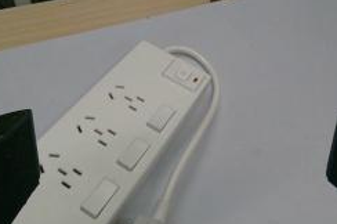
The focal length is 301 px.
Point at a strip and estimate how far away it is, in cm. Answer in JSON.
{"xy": [112, 152], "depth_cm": 24.2}
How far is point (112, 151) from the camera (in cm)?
24.3
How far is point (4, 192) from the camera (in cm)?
7.5
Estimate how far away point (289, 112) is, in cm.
32.3
